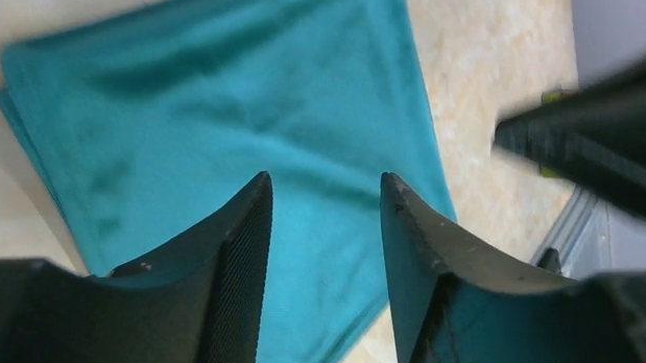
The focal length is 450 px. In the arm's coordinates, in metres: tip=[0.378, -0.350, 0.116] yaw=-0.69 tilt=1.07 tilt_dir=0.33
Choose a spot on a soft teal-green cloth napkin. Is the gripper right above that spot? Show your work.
Soft teal-green cloth napkin: pixel (249, 78)
Where the gripper would land: (194, 163)
Offset right in the picture ~ 0.029 m
Offset up in the picture ~ 0.042 m
Picture right, in the arm's axes = (cos(yaw), sin(yaw)) = (cos(-0.69), sin(-0.69)) = (0.771, -0.637)
Picture up, in the arm's axes = (-sin(yaw), cos(yaw)) = (0.637, 0.771)
Move = offset right * picture right + offset up * picture up = 0.029 * (0.771, -0.637) + 0.042 * (0.637, 0.771) = (0.049, 0.014) m
New position = tip + move = (0.378, -0.350) + (0.049, 0.014) = (0.427, -0.336) m
Distance to move = sqrt(0.049**2 + 0.014**2) = 0.051 m
Lined up (within 0.02 m)? 0.051 >= 0.02, so no
